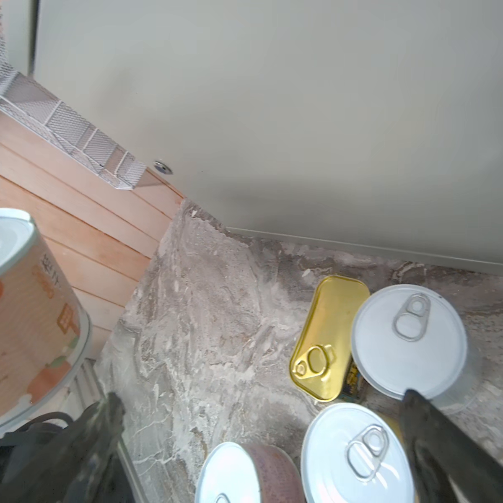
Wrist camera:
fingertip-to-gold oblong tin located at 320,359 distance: 165mm
